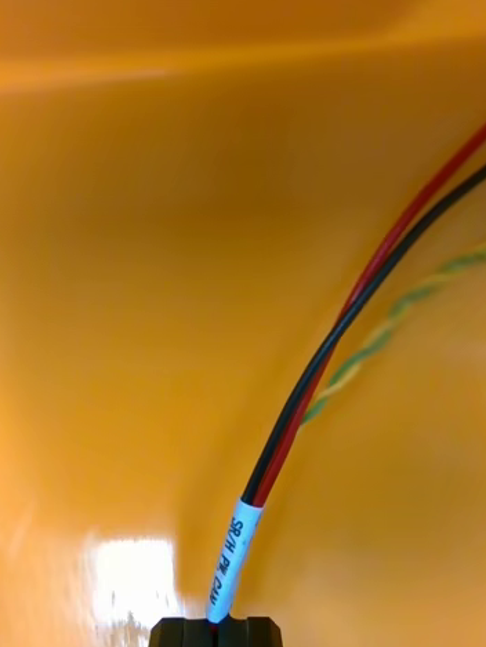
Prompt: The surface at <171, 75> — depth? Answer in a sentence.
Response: From the lens, the surface at <171, 75> is about 0.090 m away.

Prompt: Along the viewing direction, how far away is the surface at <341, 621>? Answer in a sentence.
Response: Along the camera's viewing axis, the surface at <341, 621> is 0.111 m out.

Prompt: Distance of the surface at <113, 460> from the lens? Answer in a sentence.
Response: The image puts the surface at <113, 460> at a depth of 0.103 m.

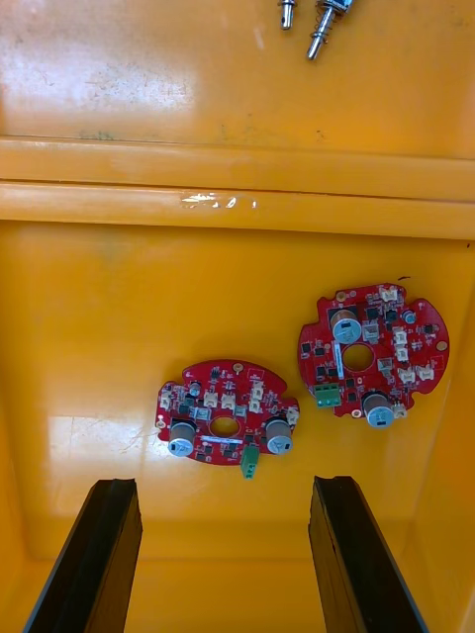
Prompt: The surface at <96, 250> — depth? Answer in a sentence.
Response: From the lens, the surface at <96, 250> is about 0.226 m away.

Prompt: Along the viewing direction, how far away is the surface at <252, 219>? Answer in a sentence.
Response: Along the camera's viewing axis, the surface at <252, 219> is 0.159 m out.

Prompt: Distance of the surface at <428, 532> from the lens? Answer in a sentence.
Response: The image puts the surface at <428, 532> at a depth of 0.286 m.

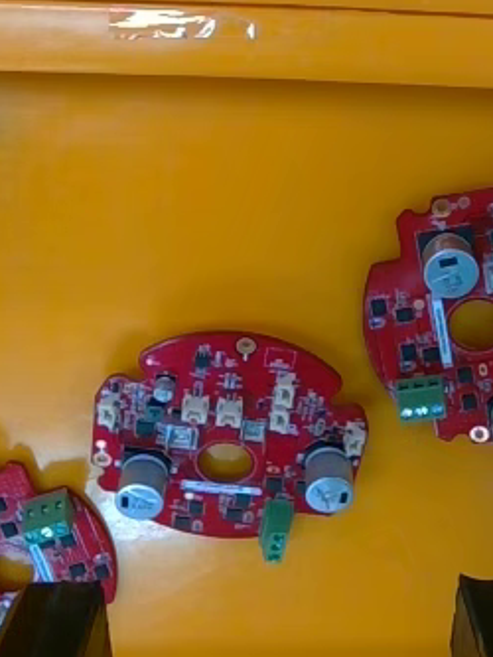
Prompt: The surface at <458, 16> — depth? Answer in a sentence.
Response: From the lens, the surface at <458, 16> is about 0.158 m away.

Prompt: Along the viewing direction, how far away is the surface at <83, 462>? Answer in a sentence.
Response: Along the camera's viewing axis, the surface at <83, 462> is 0.286 m out.

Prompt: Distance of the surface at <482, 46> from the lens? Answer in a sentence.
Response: The image puts the surface at <482, 46> at a depth of 0.161 m.

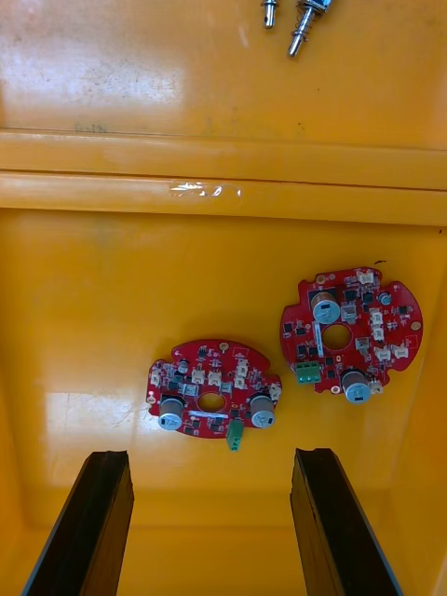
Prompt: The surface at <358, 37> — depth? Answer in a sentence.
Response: From the lens, the surface at <358, 37> is about 0.195 m away.

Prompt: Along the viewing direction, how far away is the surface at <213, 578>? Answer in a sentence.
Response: Along the camera's viewing axis, the surface at <213, 578> is 0.289 m out.

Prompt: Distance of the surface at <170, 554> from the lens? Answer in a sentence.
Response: The image puts the surface at <170, 554> at a depth of 0.301 m.

